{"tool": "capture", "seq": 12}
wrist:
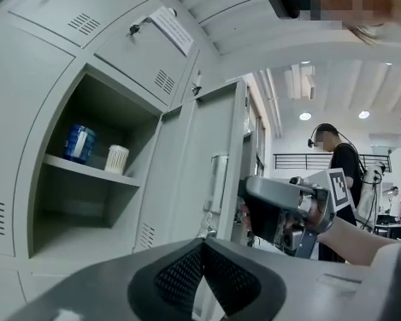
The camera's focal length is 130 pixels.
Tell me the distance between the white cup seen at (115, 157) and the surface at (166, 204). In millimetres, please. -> 211
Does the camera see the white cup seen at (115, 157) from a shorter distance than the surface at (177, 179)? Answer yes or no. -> No
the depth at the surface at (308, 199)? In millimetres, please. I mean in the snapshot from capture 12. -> 144
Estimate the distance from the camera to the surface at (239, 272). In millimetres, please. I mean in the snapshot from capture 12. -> 54
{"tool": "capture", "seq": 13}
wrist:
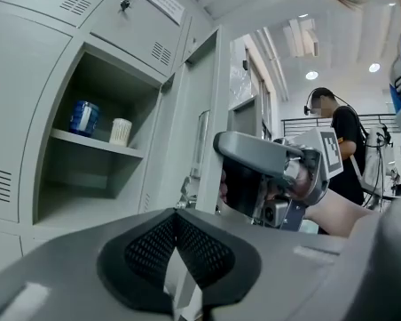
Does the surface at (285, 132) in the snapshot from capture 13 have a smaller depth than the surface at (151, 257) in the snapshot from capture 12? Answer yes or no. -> No
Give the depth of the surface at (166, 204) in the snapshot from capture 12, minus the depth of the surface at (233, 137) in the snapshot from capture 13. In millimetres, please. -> 103
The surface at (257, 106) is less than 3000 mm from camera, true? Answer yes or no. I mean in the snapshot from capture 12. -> No
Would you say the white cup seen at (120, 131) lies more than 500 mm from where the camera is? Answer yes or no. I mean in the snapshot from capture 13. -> No
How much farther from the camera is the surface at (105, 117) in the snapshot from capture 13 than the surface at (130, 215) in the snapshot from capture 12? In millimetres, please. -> 156
